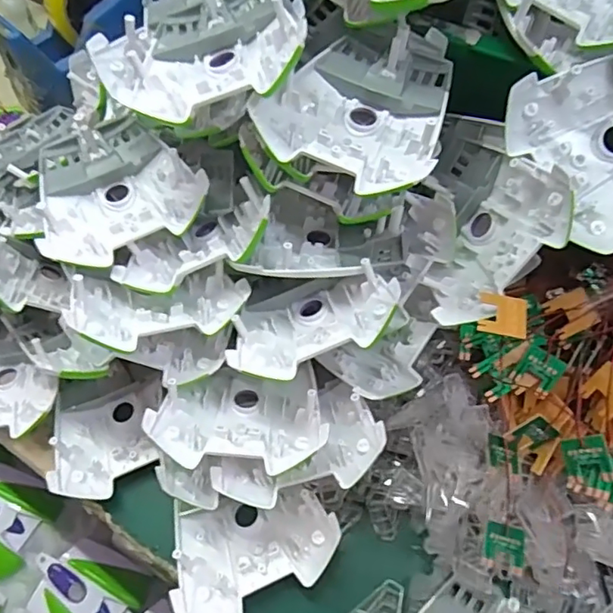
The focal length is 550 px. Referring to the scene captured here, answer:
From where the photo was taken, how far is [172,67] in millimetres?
317

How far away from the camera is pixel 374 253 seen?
340mm

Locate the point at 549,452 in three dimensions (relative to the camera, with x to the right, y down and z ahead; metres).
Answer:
(0.145, 0.087, 0.326)

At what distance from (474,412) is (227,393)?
0.514 ft

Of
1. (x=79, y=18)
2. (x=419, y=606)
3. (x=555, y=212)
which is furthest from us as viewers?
(x=79, y=18)

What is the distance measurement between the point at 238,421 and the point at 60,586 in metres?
0.334

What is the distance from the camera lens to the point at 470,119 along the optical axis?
354 mm

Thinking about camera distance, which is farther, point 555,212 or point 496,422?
point 496,422

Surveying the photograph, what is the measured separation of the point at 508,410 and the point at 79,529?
0.448 meters

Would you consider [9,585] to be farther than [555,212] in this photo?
Yes

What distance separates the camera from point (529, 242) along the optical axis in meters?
0.301

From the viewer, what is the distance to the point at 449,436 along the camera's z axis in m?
0.341

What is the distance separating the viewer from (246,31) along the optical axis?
1.029ft

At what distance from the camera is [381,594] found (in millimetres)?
334

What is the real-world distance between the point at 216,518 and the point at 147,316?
0.469ft

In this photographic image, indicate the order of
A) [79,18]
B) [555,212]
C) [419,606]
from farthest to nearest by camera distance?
1. [79,18]
2. [419,606]
3. [555,212]

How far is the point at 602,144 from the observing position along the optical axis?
309mm

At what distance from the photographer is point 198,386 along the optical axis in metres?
0.345

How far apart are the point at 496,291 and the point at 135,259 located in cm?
21.8

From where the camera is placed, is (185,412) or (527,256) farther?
(185,412)

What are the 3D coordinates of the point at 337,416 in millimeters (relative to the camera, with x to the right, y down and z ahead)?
(20, 69, 345)

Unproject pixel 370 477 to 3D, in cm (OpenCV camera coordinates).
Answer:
(4.2, 11.2, 36.0)

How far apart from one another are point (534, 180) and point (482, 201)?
0.040m
